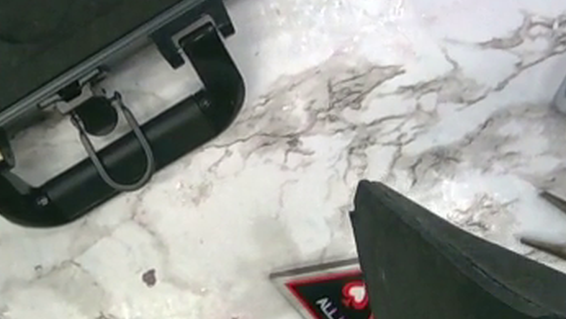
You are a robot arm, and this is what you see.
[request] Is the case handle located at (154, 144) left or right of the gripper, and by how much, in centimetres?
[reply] left 1.1cm
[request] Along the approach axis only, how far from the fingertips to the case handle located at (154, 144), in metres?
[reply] 0.113m
